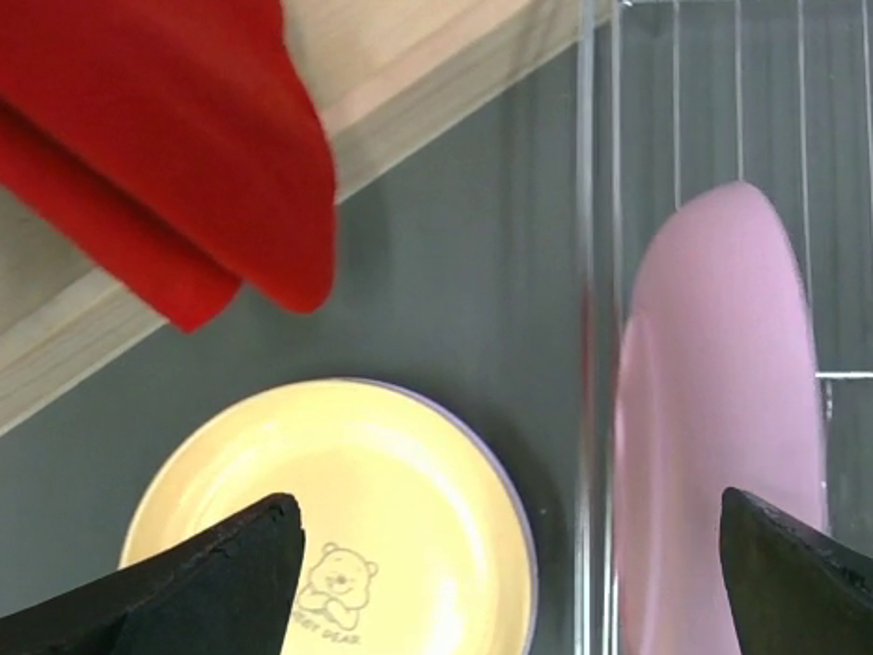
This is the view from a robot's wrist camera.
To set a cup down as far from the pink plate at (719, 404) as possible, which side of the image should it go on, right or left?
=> Left
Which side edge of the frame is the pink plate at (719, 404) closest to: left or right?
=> Right
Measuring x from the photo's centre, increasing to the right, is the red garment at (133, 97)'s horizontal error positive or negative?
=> Negative
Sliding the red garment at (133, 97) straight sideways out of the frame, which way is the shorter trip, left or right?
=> Left
